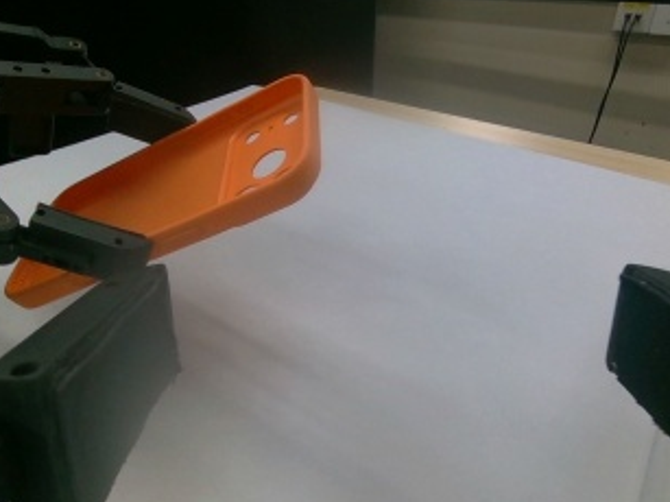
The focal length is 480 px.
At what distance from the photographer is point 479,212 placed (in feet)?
1.149

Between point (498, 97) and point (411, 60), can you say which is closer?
point (498, 97)

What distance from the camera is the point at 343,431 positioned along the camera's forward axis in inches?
8.12

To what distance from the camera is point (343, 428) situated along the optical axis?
8.17 inches

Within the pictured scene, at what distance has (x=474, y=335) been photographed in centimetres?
24.9

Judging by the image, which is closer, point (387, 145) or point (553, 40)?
point (387, 145)

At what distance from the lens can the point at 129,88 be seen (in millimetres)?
230

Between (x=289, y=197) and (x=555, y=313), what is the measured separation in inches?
6.79

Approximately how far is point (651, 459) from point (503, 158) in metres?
0.294

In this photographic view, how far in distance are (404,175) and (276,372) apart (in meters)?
0.228

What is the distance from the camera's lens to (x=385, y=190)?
1.262 feet

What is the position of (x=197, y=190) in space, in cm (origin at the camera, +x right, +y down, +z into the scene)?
(-6.1, -2.7, 21.3)

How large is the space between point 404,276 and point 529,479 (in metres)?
0.137

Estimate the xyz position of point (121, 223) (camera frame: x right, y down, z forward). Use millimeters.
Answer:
(-103, -13, 229)

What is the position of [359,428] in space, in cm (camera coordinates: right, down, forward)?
(1.1, 7.8, 20.7)

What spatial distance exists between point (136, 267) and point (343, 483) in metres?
0.117

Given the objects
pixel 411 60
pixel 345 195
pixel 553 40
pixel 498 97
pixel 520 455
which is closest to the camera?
pixel 520 455

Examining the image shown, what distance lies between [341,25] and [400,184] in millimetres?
1086

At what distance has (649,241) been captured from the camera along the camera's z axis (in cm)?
31.0

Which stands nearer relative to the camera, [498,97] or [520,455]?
[520,455]

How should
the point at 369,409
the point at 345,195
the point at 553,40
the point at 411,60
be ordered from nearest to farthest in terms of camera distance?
the point at 369,409 < the point at 345,195 < the point at 553,40 < the point at 411,60

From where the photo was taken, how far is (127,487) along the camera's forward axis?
19.1 centimetres

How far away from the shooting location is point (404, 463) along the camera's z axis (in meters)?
0.192
